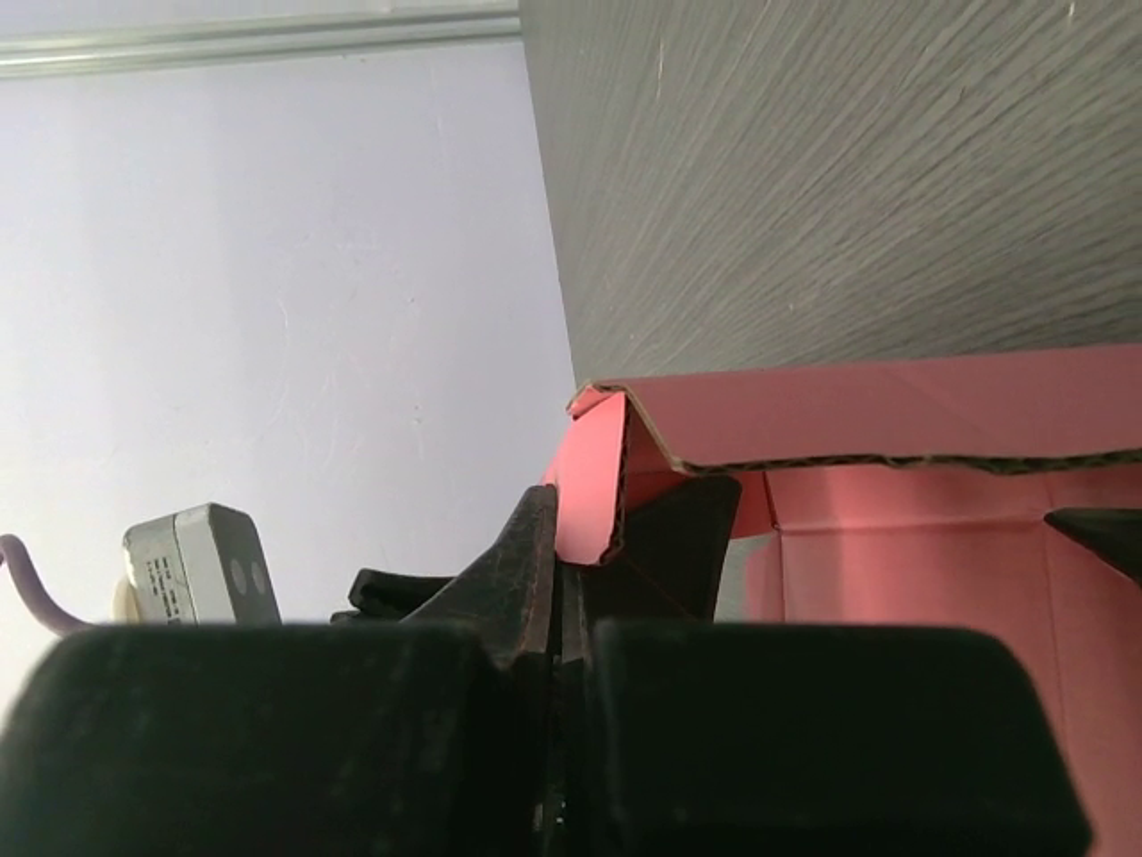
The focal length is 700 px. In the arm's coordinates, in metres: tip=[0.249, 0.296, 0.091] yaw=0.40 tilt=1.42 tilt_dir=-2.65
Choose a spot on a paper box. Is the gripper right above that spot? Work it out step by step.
Paper box: pixel (902, 482)
Spot straight below the gripper: (864, 473)
Offset right in the image ≈ 0.007 m
Offset up in the image ≈ 0.007 m
Image right, in the arm's axes = (cos(yaw), sin(yaw)) = (cos(0.40), sin(0.40)) = (0.921, 0.389)
Image up, in the arm's axes = (-sin(yaw), cos(yaw)) = (-0.389, 0.921)
Move = offset right × image right + offset up × image up = 0.007 × (0.921, 0.389) + 0.007 × (-0.389, 0.921) = (0.004, 0.009) m
Target = tip + move = (0.249, 0.296) + (0.004, 0.009) = (0.253, 0.305) m
Distance to move = √(0.004² + 0.009²) = 0.010 m
Lined up (within 0.02 m)? 0.010 < 0.02, so yes
